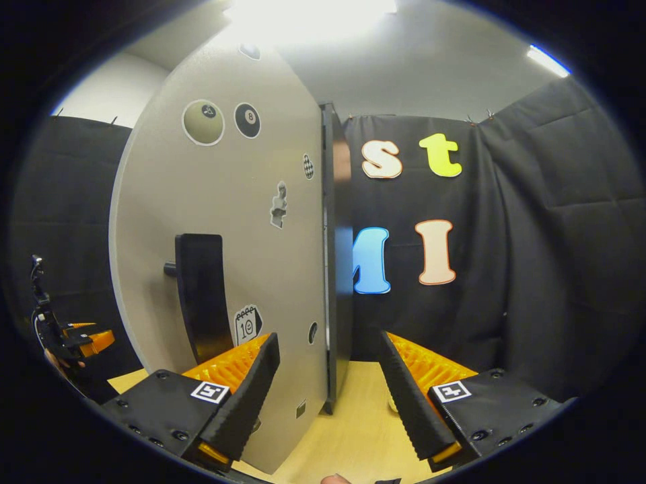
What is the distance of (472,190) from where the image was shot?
748 mm

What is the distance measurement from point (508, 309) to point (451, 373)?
35.36 inches

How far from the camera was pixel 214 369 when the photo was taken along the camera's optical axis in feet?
0.281

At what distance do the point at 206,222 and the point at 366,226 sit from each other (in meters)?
0.743

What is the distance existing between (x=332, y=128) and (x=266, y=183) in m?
0.260

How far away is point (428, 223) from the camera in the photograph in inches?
31.12

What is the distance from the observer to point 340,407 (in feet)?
1.502

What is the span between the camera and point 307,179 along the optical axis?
0.326 meters

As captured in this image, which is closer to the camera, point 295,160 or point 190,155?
point 190,155

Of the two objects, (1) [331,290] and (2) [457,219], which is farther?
(2) [457,219]

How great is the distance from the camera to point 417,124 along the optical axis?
2.835ft

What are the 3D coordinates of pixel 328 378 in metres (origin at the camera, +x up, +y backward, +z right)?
(-0.339, -0.382, 0.010)

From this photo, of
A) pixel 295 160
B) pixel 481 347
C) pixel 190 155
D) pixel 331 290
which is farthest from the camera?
pixel 481 347

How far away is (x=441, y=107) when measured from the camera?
0.848m

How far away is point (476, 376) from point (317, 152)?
40.7cm

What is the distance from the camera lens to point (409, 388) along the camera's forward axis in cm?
7.2

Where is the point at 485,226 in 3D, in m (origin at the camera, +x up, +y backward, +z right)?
(0.076, -0.706, 0.672)

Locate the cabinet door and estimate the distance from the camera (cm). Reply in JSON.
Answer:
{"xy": [233, 235], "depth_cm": 18.3}
